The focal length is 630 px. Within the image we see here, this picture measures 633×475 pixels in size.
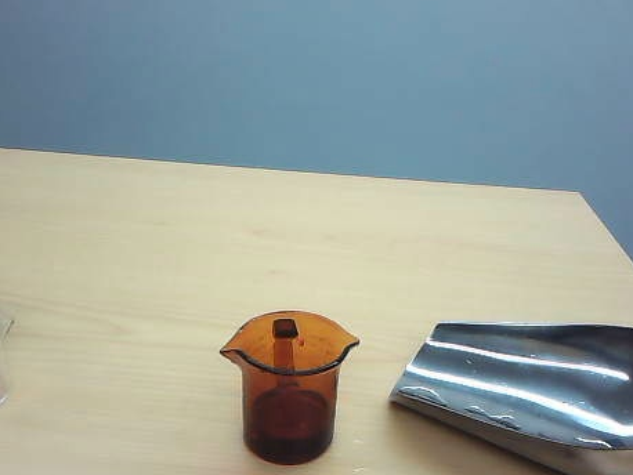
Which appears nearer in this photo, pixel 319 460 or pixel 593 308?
pixel 319 460

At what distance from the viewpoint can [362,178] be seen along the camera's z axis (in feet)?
2.469

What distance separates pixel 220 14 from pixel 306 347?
154.5 centimetres

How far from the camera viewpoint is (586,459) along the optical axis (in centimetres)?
29.0

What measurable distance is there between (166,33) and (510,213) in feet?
4.403

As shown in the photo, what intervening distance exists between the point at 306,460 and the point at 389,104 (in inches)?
61.63

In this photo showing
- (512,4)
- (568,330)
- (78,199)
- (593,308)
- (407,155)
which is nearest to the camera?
(568,330)

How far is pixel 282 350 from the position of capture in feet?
1.111

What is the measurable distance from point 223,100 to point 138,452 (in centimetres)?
157.1

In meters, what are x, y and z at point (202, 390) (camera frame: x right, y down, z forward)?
(-0.069, 0.092, 0.375)

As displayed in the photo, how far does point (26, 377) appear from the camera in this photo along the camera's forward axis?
0.378 metres

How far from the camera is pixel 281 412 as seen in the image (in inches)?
12.20

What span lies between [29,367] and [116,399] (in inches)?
2.63

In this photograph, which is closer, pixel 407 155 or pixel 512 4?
pixel 512 4

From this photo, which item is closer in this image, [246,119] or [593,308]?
[593,308]

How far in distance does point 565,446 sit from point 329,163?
5.268ft

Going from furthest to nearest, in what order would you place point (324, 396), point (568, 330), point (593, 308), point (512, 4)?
point (512, 4), point (593, 308), point (568, 330), point (324, 396)

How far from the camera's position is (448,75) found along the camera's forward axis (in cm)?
176.1

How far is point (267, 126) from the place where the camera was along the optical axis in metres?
1.827

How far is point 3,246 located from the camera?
1.775ft

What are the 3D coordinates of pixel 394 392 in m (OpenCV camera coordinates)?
(0.046, 0.091, 0.365)

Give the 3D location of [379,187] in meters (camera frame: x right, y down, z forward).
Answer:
(0.073, -0.058, 0.729)

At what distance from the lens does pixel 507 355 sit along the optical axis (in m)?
0.384
